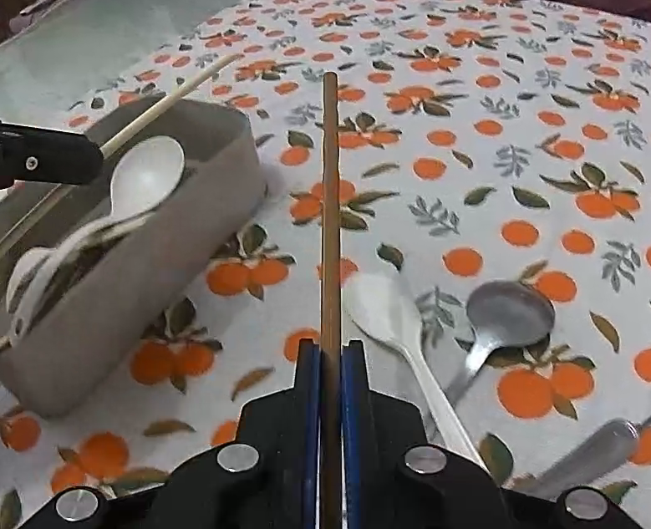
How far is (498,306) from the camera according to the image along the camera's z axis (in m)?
0.243

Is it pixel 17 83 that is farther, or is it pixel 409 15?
pixel 17 83

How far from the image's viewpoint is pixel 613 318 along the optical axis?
22.9 cm

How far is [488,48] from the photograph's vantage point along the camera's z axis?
1.473 feet

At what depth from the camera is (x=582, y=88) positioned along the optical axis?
0.382 meters

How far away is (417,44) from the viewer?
0.469 m

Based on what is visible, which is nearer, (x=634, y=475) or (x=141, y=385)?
(x=634, y=475)

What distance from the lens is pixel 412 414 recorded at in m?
0.097

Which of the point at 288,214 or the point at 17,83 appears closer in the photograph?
the point at 288,214

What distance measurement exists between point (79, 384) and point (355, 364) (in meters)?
0.180

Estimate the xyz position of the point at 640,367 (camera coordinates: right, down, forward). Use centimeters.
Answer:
(14.8, 5.1, 20.8)

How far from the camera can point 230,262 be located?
0.957ft

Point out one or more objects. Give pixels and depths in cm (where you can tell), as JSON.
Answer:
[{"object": "dark brown chopstick", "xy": [330, 202]}, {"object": "white plastic spoon", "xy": [386, 311], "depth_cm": 25.4}]

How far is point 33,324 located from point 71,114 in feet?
0.966

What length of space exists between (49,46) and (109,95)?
0.346m

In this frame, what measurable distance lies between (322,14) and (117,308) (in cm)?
46.3

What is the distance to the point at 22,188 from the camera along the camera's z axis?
0.948 ft

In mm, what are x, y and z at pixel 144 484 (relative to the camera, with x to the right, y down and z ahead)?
(-79, 98, 203)
